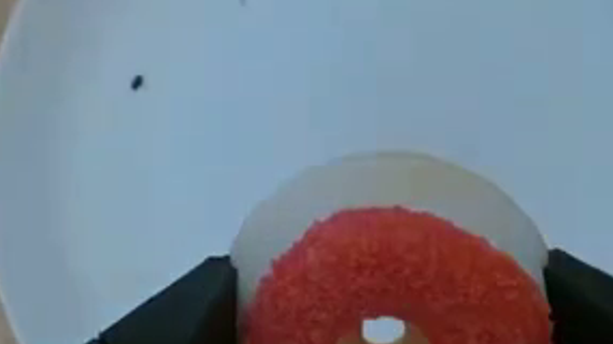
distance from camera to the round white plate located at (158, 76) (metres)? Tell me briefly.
The distance between the lens and the round white plate located at (158, 76) is 0.179 metres.

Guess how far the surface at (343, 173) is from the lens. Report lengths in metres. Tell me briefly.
The z-distance from the camera to the surface at (343, 173) is 0.098 metres.

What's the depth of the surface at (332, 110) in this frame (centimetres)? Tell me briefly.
The surface at (332, 110) has a depth from the camera of 17.4 centimetres.

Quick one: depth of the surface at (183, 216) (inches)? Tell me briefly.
The surface at (183, 216) has a depth from the camera of 7.2 inches.

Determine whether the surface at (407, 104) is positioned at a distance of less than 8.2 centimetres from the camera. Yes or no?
No.

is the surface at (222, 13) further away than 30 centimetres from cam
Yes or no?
No.

